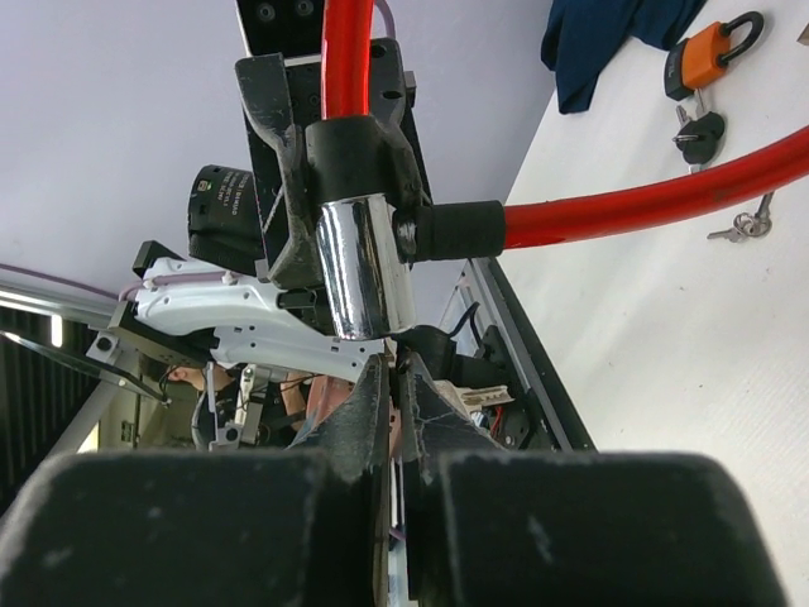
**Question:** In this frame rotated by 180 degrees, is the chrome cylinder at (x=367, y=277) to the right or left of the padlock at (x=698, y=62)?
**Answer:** Right.

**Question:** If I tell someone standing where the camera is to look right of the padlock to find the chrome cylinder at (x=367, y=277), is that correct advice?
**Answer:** No.

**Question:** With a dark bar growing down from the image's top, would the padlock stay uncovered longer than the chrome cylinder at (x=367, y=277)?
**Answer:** No.

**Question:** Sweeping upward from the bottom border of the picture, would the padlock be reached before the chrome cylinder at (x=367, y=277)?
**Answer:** No.

